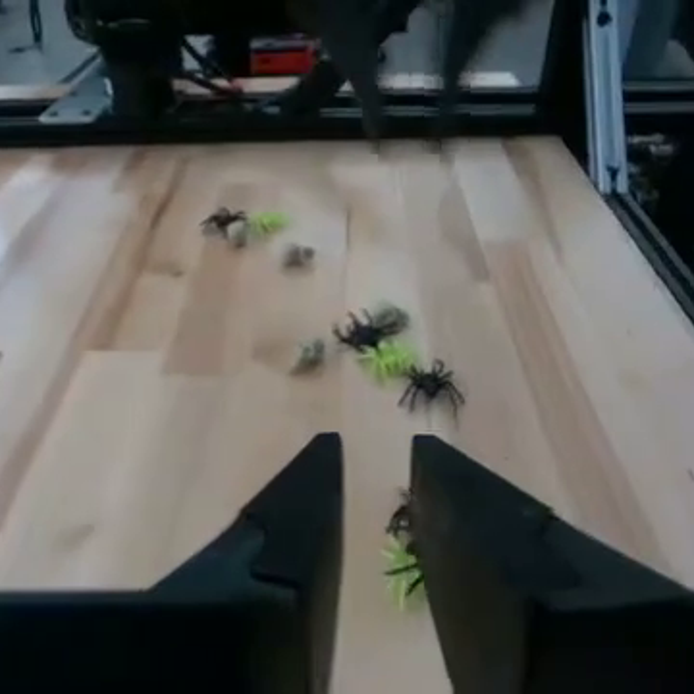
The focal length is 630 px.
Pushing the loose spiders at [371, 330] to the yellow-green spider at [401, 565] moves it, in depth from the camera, closer
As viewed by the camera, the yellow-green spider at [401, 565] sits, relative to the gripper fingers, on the right.
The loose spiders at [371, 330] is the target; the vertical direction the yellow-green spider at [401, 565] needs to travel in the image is up.
